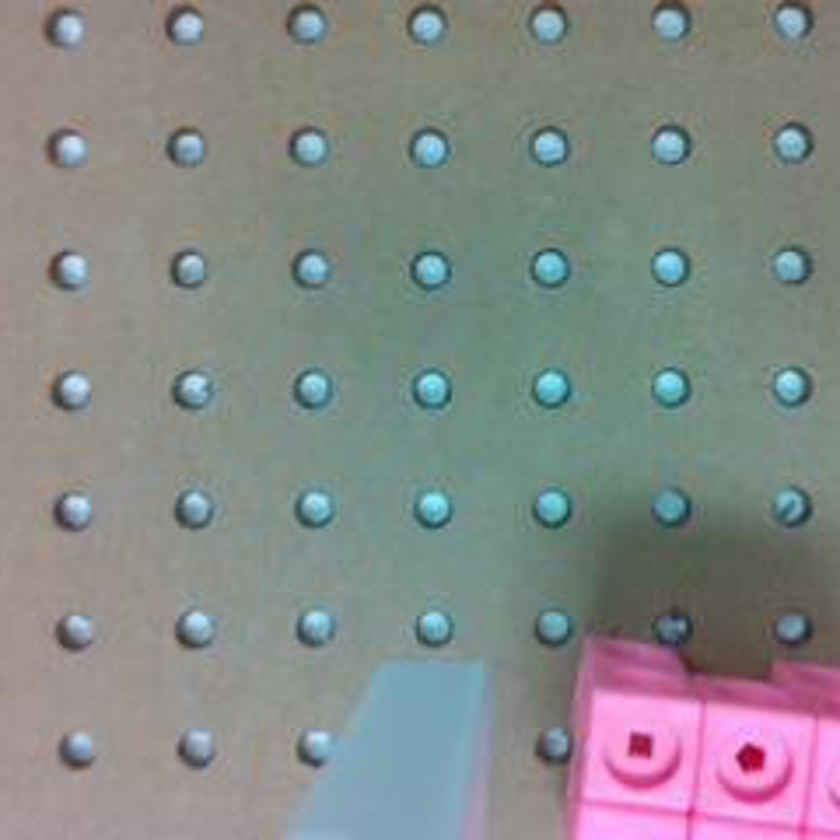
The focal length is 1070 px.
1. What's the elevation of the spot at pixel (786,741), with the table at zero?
3.9 cm
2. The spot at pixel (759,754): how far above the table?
3.5 cm
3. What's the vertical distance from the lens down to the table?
22.6 cm
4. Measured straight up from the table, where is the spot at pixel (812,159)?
0.0 cm
